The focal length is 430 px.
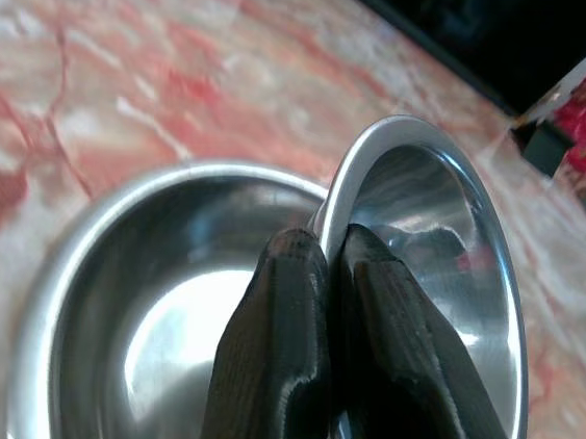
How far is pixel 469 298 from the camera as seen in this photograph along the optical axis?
0.171 metres

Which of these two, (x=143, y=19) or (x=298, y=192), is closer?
(x=298, y=192)

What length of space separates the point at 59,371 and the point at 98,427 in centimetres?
2.1

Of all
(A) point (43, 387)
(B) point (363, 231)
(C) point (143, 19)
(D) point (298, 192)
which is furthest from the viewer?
(C) point (143, 19)

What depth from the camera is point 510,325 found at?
169 mm

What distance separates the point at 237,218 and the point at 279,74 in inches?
9.43

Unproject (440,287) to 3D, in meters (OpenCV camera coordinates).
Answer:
(0.059, 0.027, 0.171)

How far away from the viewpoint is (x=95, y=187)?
0.194 metres

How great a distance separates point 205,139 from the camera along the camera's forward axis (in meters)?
0.262

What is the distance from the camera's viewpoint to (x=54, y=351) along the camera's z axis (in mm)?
118

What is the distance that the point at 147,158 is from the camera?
0.225 m

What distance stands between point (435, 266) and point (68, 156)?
17.1 centimetres

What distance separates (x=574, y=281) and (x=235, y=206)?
41.7cm

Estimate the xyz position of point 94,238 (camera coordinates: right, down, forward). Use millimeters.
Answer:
(-59, 6, 126)

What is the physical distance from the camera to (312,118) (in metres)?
0.361

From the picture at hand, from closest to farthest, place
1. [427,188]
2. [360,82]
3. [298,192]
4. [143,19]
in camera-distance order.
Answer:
[427,188]
[298,192]
[143,19]
[360,82]

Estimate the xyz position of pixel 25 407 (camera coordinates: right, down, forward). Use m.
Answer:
(-0.071, 0.050, 0.114)

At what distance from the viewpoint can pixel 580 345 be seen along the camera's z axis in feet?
1.169

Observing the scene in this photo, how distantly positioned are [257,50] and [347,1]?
0.443 m

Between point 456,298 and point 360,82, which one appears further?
point 360,82

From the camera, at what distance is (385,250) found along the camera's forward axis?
0.083 m

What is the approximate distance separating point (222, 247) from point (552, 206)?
56.1cm

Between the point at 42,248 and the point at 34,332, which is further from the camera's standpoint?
the point at 42,248
